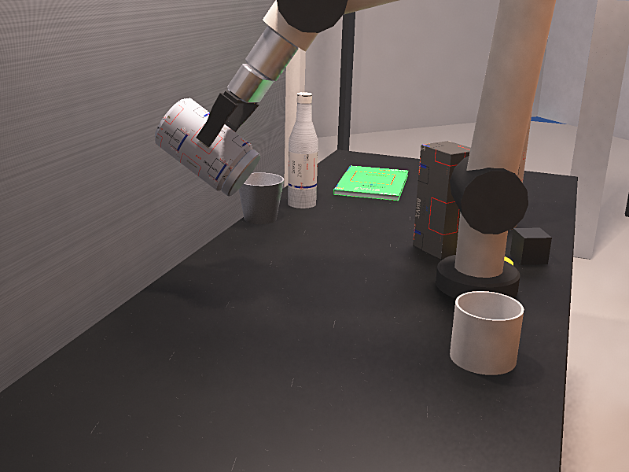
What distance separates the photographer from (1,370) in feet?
3.576

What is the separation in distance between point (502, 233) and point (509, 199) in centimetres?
6.5

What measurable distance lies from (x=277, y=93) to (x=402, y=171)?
425 mm

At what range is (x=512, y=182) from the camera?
3.474 feet

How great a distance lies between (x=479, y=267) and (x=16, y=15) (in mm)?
757

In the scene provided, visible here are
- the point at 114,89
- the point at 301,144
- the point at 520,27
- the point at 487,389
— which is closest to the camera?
the point at 487,389

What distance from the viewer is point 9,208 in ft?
3.466

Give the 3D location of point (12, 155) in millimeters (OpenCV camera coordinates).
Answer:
(-429, -114, 1047)

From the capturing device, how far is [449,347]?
0.993 m

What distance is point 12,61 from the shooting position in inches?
40.20

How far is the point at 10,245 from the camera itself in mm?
1071

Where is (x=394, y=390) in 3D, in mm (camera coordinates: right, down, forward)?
(96, 186, 889)

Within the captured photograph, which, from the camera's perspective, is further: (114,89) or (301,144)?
(301,144)

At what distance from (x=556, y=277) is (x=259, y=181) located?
59.3cm

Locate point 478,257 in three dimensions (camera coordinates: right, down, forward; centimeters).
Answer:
(24.9, 3.3, 111.9)

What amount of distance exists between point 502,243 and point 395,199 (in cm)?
49.8

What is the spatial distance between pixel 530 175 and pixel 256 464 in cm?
127.3

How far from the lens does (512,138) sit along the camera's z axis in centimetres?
105.3

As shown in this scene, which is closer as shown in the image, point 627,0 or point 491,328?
point 491,328

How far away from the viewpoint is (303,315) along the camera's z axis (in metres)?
1.070

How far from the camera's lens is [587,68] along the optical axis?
107.15 inches

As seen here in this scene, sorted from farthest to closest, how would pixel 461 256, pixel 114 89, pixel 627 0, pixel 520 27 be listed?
pixel 627 0 > pixel 114 89 > pixel 461 256 > pixel 520 27

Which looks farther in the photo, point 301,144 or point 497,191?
point 301,144
